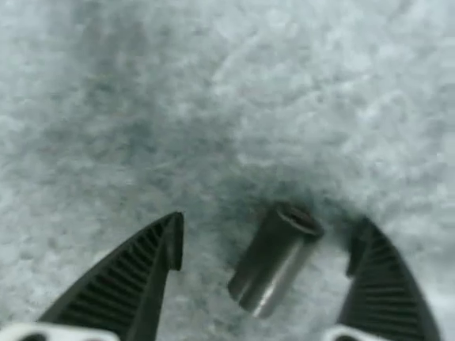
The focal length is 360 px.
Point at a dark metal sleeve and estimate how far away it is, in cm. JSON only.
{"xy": [271, 261], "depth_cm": 11.1}
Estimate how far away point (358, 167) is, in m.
0.114
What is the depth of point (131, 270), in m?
0.096
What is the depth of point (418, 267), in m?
0.113
